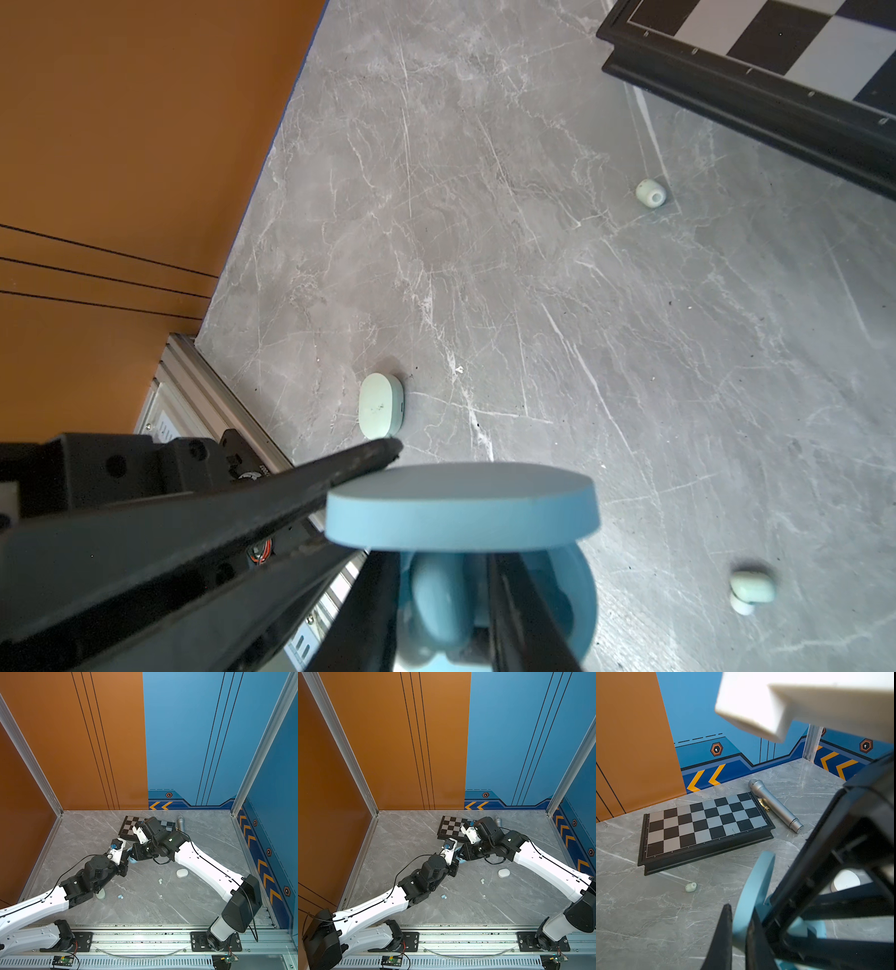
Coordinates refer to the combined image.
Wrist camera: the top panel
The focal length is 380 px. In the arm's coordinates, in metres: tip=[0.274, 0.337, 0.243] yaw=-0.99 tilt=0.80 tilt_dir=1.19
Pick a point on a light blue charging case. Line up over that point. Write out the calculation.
Light blue charging case: pixel (569, 604)
Spot straight below the gripper: (437, 548)
Gap right in the picture ≈ 0.027 m
Gap up in the picture ≈ -0.012 m
Picture right, in the arm's axes = (cos(yaw), sin(yaw)) = (cos(-0.99), sin(-0.99)) = (0.549, -0.836)
Picture up, in the arm's axes = (-sin(yaw), cos(yaw)) = (0.836, 0.549)
Move = gap right × picture right + gap up × picture up = 0.027 × (0.549, -0.836) + (-0.012) × (0.836, 0.549) = (0.005, -0.029) m
Target = tip + move = (0.274, 0.337) + (0.005, -0.029) = (0.279, 0.308) m
Distance to move = √(0.005² + (-0.029)²) = 0.029 m
Lined up before the move (within 0.02 m)? 0.029 ≥ 0.02, so no
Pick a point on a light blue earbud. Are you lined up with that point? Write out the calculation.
Light blue earbud: pixel (436, 595)
Spot straight below the gripper: (437, 548)
Gap right in the picture ≈ 0.005 m
Gap up in the picture ≈ -0.005 m
Picture right, in the arm's axes = (cos(yaw), sin(yaw)) = (cos(-0.99), sin(-0.99)) = (0.549, -0.836)
Picture up, in the arm's axes = (-sin(yaw), cos(yaw)) = (0.836, 0.549)
Move = gap right × picture right + gap up × picture up = 0.005 × (0.549, -0.836) + (-0.005) × (0.836, 0.549) = (-0.001, -0.007) m
Target = tip + move = (0.274, 0.337) + (-0.001, -0.007) = (0.273, 0.330) m
Distance to move = √((-0.001)² + (-0.007)²) = 0.007 m
Lined up (within 0.02 m)? 0.007 < 0.02, so yes
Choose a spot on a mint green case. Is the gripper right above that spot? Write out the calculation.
Mint green case: pixel (379, 404)
Spot straight below the gripper: (437, 548)
Gap right in the picture ≈ -0.182 m
Gap up in the picture ≈ 0.027 m
Picture right, in the arm's axes = (cos(yaw), sin(yaw)) = (cos(-0.99), sin(-0.99)) = (0.549, -0.836)
Picture up, in the arm's axes = (-sin(yaw), cos(yaw)) = (0.836, 0.549)
Move = gap right × picture right + gap up × picture up = -0.182 × (0.549, -0.836) + 0.027 × (0.836, 0.549) = (-0.077, 0.167) m
Target = tip + move = (0.274, 0.337) + (-0.077, 0.167) = (0.197, 0.504) m
Distance to move = √((-0.077)² + 0.167²) = 0.184 m
Lined up (within 0.02 m)? 0.184 ≥ 0.02, so no
